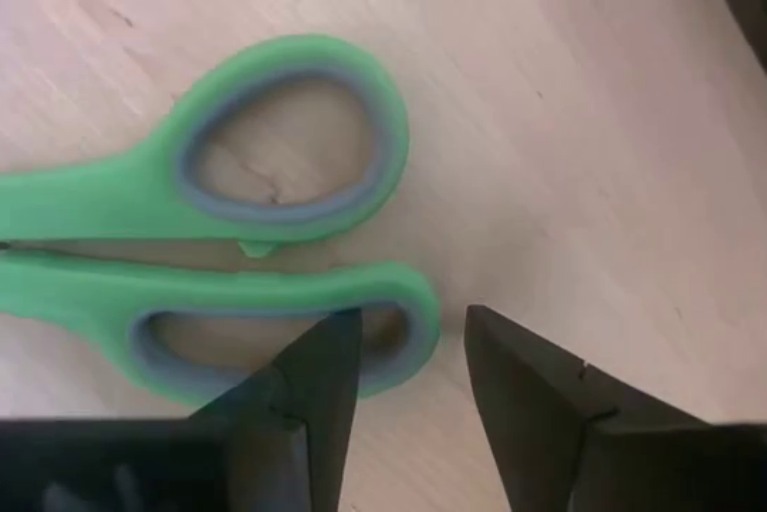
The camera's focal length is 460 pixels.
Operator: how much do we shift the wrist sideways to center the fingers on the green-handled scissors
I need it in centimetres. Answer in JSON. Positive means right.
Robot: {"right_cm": -5.6}
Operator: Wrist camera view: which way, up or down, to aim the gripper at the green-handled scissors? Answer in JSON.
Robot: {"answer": "up"}
